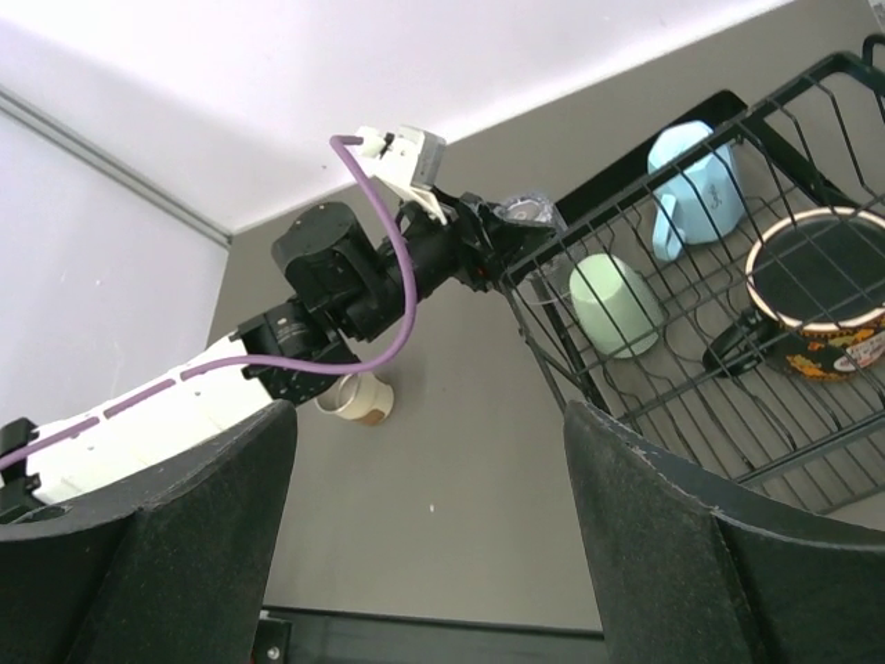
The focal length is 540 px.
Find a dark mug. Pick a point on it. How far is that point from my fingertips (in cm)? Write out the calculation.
Where the fingertips would meet: pixel (428, 410), depth ≈ 14.9 cm
Dark mug: pixel (812, 291), depth ≈ 39.4 cm
Forward = object depth - fingertip depth = 39.4 - 14.9 = 24.5 cm
Right of the fingertips ≈ 27.6 cm
Down from the fingertips ≈ -5.3 cm
Distance = √(forward² + right² + down²) = √(24.5² + 27.6² + (-5.3)²) = 37.3 cm
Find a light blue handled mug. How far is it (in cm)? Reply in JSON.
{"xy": [683, 222], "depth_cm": 54.3}
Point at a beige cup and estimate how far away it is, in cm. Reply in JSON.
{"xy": [361, 400], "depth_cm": 69.4}
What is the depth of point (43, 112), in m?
0.912
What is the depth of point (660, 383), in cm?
55.4
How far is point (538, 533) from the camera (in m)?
0.572
